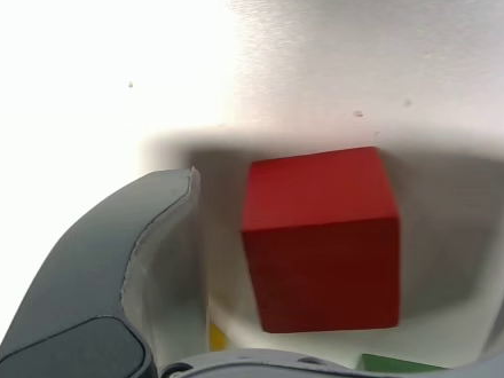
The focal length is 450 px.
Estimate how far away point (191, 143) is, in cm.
15.0
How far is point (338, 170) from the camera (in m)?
0.132
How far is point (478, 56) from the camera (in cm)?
12.1
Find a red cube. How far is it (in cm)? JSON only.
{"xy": [320, 213], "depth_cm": 11.6}
